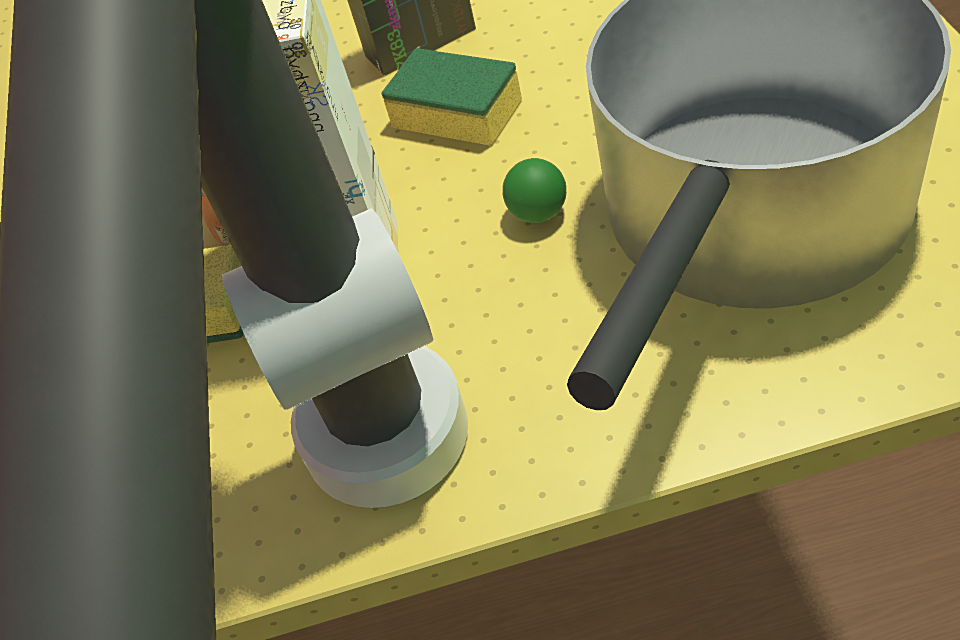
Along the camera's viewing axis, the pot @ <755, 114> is 72 cm out.
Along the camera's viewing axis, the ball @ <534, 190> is 66 cm out.
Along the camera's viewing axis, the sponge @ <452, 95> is 74 cm out.
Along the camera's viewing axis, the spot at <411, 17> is 81 cm out.
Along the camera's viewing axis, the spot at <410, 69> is 77 cm out.
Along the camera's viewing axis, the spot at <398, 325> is 49 cm out.
